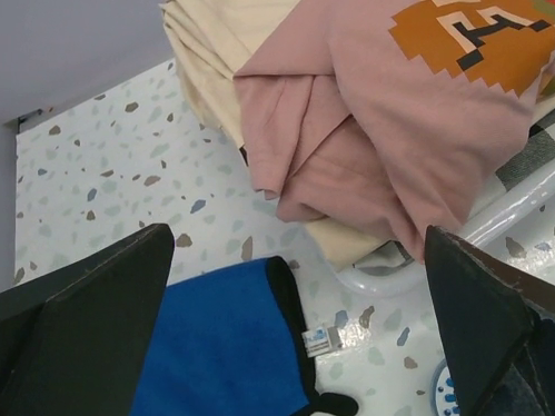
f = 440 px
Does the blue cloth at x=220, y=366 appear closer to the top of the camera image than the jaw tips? No.
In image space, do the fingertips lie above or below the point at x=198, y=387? The fingertips appear above the point at x=198, y=387 in the picture.
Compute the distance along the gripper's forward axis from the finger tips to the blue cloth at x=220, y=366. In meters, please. 0.039 m along the approach axis.
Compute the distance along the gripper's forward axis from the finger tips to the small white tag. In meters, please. 0.049 m along the approach axis.
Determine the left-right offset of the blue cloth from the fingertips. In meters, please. Best guess: 0.079 m to the left.
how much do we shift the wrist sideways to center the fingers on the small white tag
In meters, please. 0.010 m to the right, approximately.
